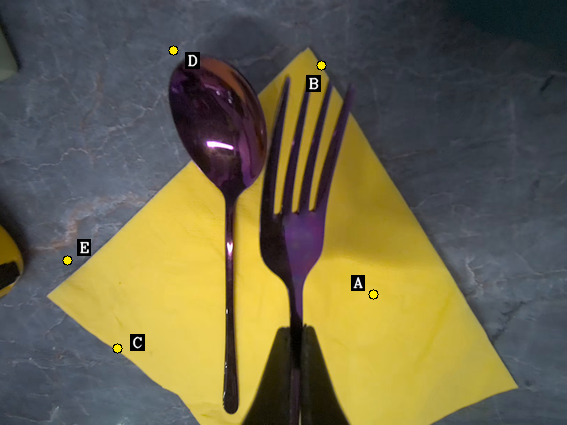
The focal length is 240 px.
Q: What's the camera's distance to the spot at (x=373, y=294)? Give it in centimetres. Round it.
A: 12
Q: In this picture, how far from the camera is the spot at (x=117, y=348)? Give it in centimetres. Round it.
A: 17
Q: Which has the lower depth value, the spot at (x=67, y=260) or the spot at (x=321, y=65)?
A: spot at (x=321, y=65)
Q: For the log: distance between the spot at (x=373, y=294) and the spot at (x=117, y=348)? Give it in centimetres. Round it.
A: 17
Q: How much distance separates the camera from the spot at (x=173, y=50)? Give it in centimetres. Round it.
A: 10
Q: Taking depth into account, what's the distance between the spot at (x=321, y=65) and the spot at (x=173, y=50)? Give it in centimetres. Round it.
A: 6
